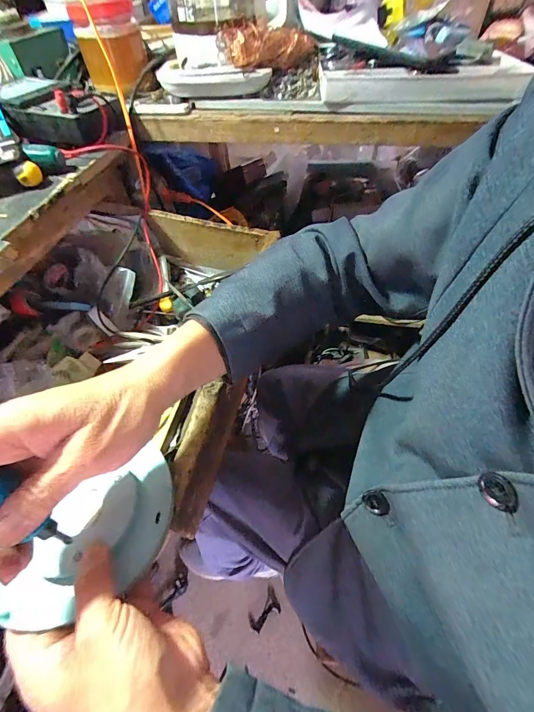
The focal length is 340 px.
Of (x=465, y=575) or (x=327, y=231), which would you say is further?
(x=327, y=231)

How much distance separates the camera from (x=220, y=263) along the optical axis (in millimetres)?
560

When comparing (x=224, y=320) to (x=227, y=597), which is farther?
(x=227, y=597)

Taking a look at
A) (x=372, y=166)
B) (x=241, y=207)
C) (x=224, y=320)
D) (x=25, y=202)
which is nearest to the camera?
(x=224, y=320)

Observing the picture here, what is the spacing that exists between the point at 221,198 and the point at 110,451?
0.881 metres

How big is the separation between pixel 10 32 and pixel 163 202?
300 millimetres

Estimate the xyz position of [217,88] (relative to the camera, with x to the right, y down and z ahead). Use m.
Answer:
(-0.070, -0.379, 0.481)

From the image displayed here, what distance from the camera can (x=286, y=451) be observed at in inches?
19.52

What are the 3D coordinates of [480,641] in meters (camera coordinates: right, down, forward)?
(0.113, 0.151, 0.180)

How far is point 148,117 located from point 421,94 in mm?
387

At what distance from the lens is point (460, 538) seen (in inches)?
8.00

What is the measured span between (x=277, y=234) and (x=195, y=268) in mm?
156

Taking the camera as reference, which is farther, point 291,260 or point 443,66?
point 443,66

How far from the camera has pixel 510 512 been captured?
0.191m

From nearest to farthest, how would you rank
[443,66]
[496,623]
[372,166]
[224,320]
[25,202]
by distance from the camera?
[496,623], [224,320], [25,202], [443,66], [372,166]

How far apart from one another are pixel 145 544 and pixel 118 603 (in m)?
0.047

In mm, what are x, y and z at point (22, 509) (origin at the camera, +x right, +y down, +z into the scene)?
(-134, 84, 186)

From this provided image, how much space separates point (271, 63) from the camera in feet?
1.604

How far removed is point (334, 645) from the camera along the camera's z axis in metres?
0.421

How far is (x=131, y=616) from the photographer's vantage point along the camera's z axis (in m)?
0.203

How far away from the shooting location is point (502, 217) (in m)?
0.199

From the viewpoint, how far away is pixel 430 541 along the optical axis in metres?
0.215

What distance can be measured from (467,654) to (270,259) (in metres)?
0.309
